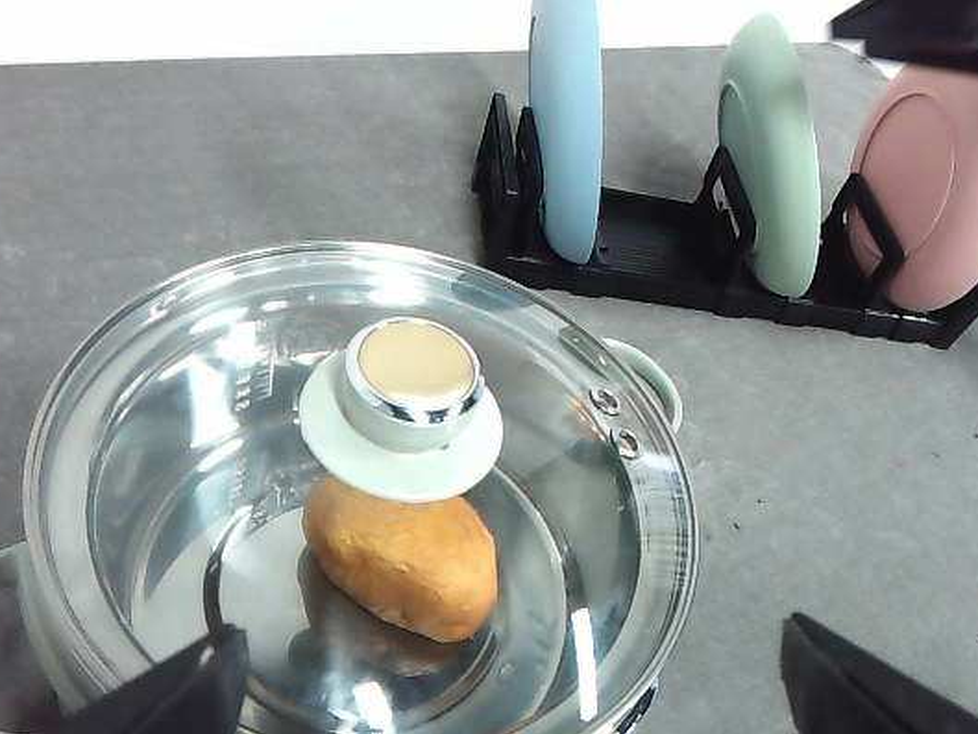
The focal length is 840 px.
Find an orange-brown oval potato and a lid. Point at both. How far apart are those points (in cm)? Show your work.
Orange-brown oval potato: pixel (415, 564), depth ≈ 33.8 cm
Lid: pixel (180, 457), depth ≈ 35.7 cm
Offset in the image plane ≈ 11.1 cm
Depth offset = 35.7 - 33.8 = 1.9 cm
Straight-line distance = √(offset in the image plane² + depth offset²) = √(11.1² + 1.9²) = 11.3 cm
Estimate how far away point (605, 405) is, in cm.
37.9
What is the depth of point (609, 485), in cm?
37.5
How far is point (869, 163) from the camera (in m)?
0.682
